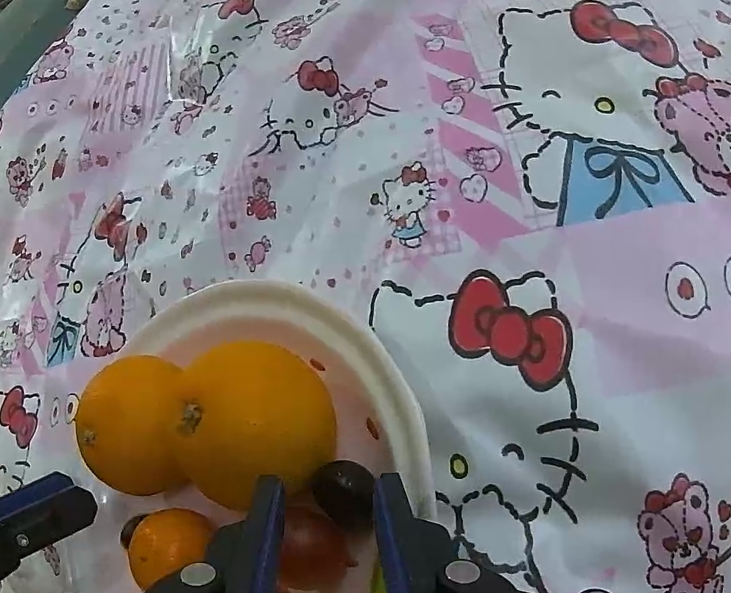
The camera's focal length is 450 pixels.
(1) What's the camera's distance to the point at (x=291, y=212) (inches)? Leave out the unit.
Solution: 8.4
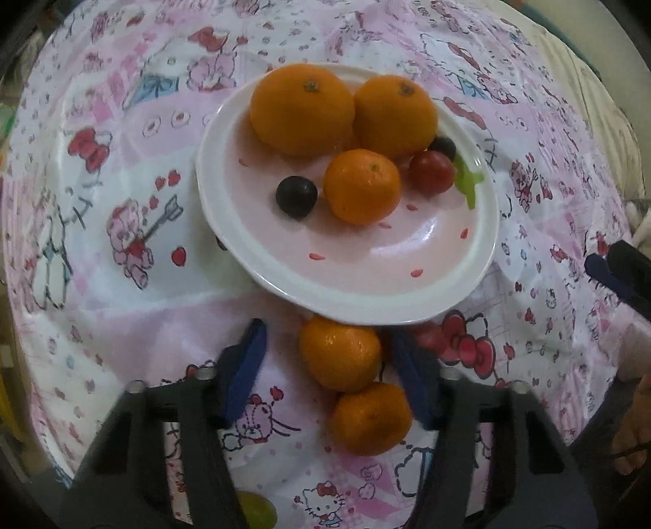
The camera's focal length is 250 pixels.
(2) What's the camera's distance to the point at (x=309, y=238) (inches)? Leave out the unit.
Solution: 5.4
